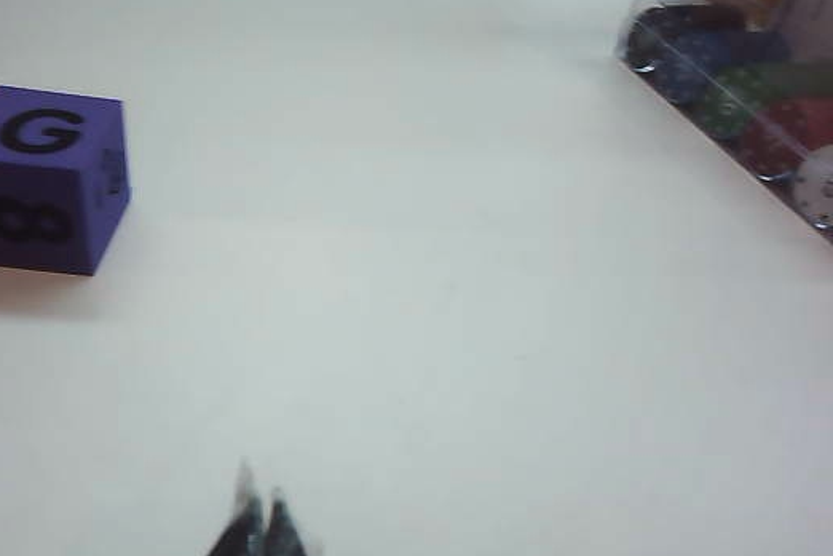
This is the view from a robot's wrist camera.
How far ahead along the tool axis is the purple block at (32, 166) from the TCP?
About 6.6 inches
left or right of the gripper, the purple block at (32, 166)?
Left
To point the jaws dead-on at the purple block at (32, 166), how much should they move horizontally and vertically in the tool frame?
Left by 4.0 inches / down by 1.3 inches
